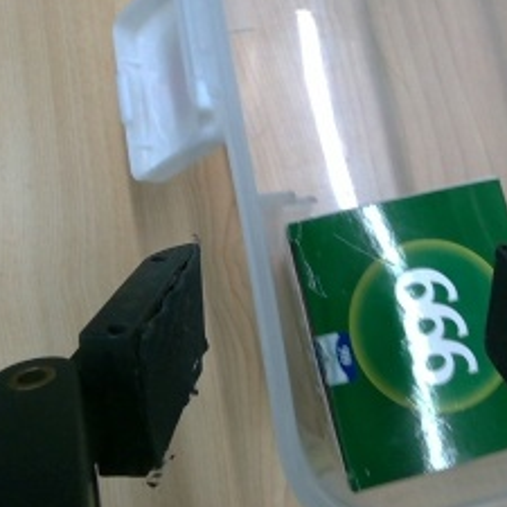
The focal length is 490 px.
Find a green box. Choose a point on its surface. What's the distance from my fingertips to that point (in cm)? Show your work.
Where the fingertips would meet: pixel (344, 273), depth ~ 11.2 cm
Green box: pixel (395, 258), depth ~ 15.7 cm
Forward = object depth - fingertip depth = 15.7 - 11.2 = 4.5 cm
Right of the fingertips ~ 2.0 cm
Down from the fingertips ~ -0.2 cm
Total distance = sqrt(forward**2 + right**2 + down**2) = sqrt(4.5**2 + 2.0**2 + (-0.2)**2) = 4.9 cm
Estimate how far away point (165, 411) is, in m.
0.077
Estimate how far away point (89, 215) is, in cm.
23.0
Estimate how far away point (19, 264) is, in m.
0.223
